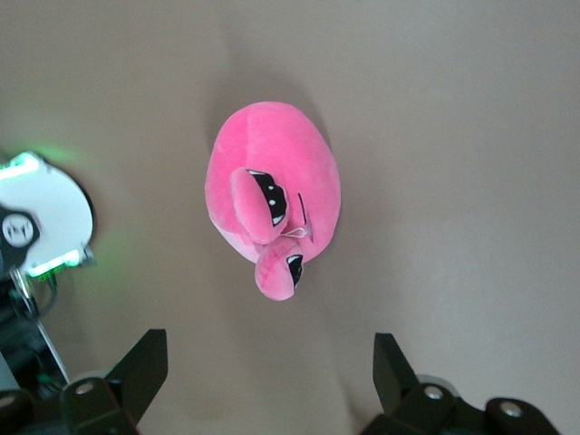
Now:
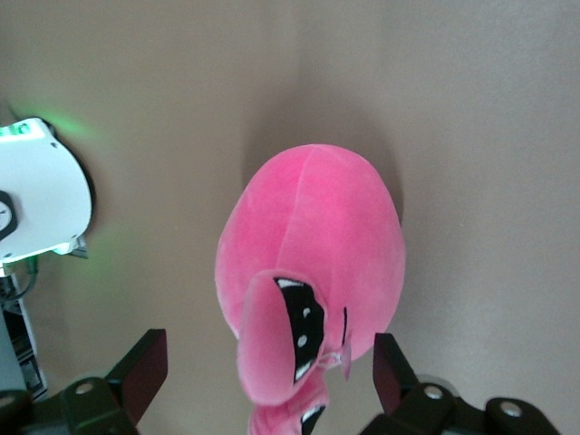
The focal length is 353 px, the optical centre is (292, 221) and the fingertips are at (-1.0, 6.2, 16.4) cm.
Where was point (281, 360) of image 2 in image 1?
[260, 207]
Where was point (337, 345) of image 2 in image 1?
[301, 222]
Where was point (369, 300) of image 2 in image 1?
[314, 188]
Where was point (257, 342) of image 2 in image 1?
[243, 197]
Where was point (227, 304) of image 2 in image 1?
[221, 218]
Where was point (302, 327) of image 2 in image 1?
[270, 195]
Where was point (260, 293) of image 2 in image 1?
[239, 175]
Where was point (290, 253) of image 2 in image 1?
[253, 163]
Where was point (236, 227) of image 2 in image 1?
[215, 167]
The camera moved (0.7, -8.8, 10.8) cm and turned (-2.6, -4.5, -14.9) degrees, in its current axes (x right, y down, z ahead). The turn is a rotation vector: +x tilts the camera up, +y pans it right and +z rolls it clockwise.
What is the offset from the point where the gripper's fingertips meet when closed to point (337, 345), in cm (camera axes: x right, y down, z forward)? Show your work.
Same point in image 1: (301, 222)
Lens distortion: small
With the camera's turn undone = (301, 222) rotated by (2.6, 4.5, 14.9) degrees = (330, 212)
Shift in y = 212 − 345 = -133 px
Pixels from centre = 212 − 221 = -9 px
Depth = (focal length × move down − pixels from centre × move ahead) ÷ shift = (353 × (-8.8) − (-9) × 10.8) ÷ (-133) = (-3106.4 − (-97.2)) ÷ (-133) = -3009.2 ÷ (-133) = 22.6 cm
Right of the camera = (x − centre x) × depth ÷ focal length = (337 − 292) × 22.6 ÷ 353 = 2.9 cm
Down from the camera = (y − centre y) × depth ÷ focal length = (345 − 221) × 22.6 ÷ 353 = 7.9 cm
Offset = (right, down, depth) − fingertips = (2.9, 7.9, 22.6) − (-1.0, 6.2, 16.4) = (3.9, 1.7, 6.2) cm
Between the fingers? no
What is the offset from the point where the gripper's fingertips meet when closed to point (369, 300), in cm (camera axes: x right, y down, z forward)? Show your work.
Same point in image 1: (314, 188)
Lens distortion: small
With the camera's turn undone = (314, 188) rotated by (2.6, 4.5, 14.9) degrees = (352, 182)
Shift in y = 182 − 300 = -118 px
Pixels from centre = 182 − 221 = -39 px
Depth = (focal length × move down − pixels from centre × move ahead) ÷ shift = (353 × (-8.8) − (-39) × 10.8) ÷ (-118) = (-3106.4 − (-421.2)) ÷ (-118) = -2685.2 ÷ (-118) = 22.8 cm
Right of the camera = (x − centre x) × depth ÷ focal length = (369 − 292) × 22.8 ÷ 353 = 5.0 cm
Down from the camera = (y − centre y) × depth ÷ focal length = (300 − 221) × 22.8 ÷ 353 = 5.1 cm
Offset = (right, down, depth) − fingertips = (5.0, 5.1, 22.8) − (-1.0, 6.2, 16.4) = (6.0, -1.1, 6.4) cm
Between the fingers? no
